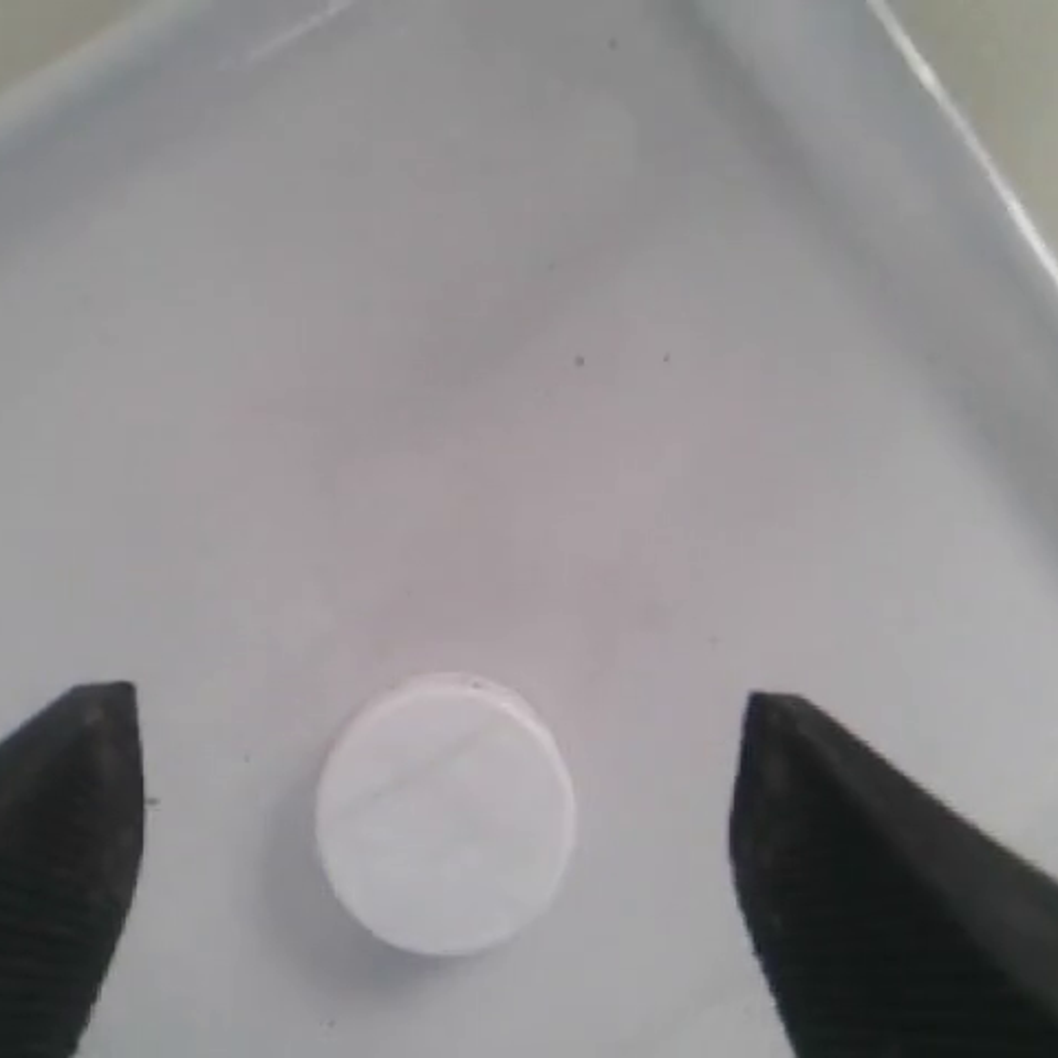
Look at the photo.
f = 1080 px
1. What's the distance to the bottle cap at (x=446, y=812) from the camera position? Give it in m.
0.16 m
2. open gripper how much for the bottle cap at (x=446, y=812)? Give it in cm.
4 cm
